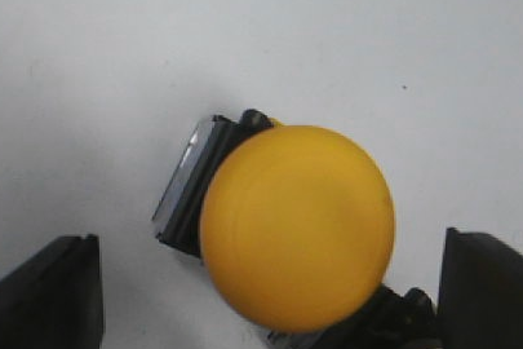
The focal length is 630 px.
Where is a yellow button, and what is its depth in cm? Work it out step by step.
Pixel: (298, 211)
Opposite edges: (297, 126), (297, 331)
Span in pixels = 331 - 126 = 205 px
Real span ≈ 3.9 cm
Distance = focal length · real span / span in pixels = 630 · 3.9 / 205 = 12.0 cm
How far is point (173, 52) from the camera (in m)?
0.185
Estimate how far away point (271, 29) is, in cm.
19.4
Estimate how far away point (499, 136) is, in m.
0.219
